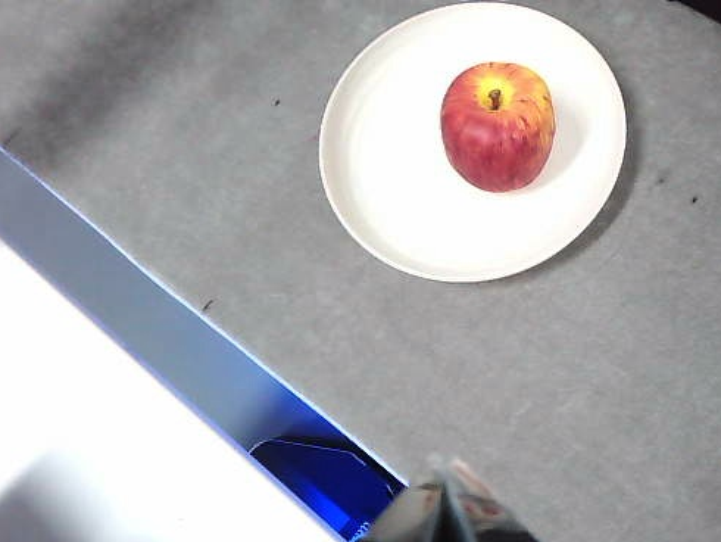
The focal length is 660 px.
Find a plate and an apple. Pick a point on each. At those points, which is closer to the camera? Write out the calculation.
Plate: at (396, 192), depth ≈ 45.5 cm
Apple: at (498, 114), depth ≈ 38.4 cm
Comparison: 38.4 < 45.5
Closer to the camera: apple
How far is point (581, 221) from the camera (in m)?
0.421
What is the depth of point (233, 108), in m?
0.491
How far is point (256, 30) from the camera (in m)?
0.506
